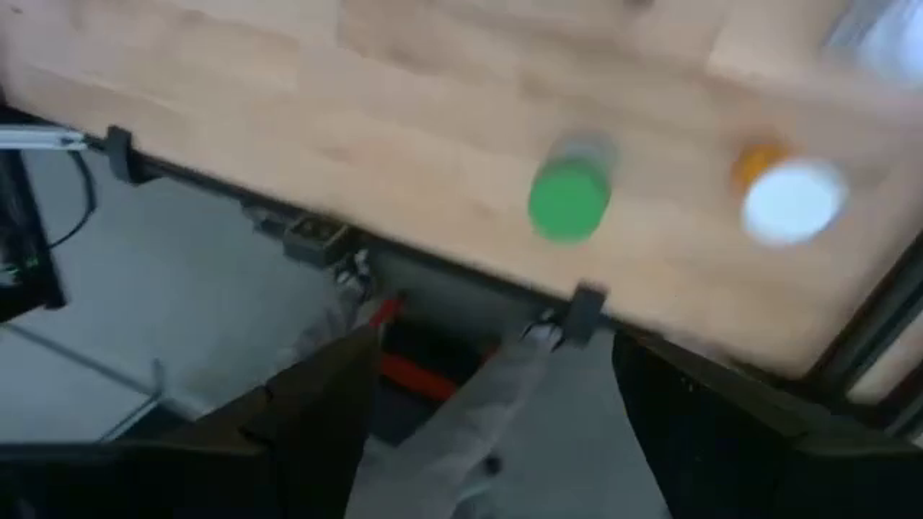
Q1. Relative to where the hand is now, is the green cap seen at (568,199) left or right?
A1. right

Q2. Do we move right or left to line up with the large white cap seen at (796,196)?
A2. right

Q3. How far ahead of the fingertips, along the approach axis, is the large white cap seen at (796,196) (cm)?
A3. 15.7cm

Q4. What distance separates the green cap seen at (568,199) from the camera (cm)?
A4. 27.0cm

